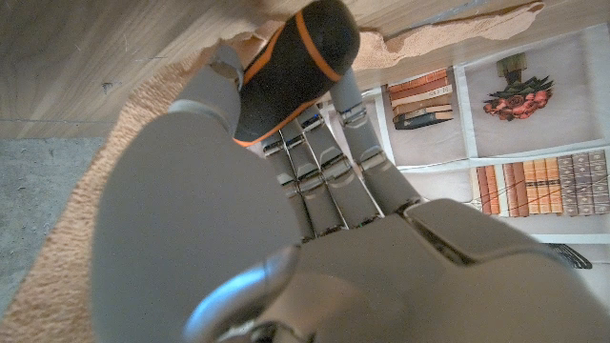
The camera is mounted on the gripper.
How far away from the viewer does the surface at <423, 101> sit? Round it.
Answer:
It's about 0.49 m away.
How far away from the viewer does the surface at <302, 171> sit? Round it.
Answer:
It's about 0.13 m away.
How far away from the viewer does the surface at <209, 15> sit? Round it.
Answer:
It's about 0.19 m away.
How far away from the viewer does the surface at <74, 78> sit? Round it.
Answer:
It's about 0.26 m away.
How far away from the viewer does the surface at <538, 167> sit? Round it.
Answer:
It's about 0.41 m away.
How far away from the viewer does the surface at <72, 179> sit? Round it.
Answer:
It's about 0.60 m away.
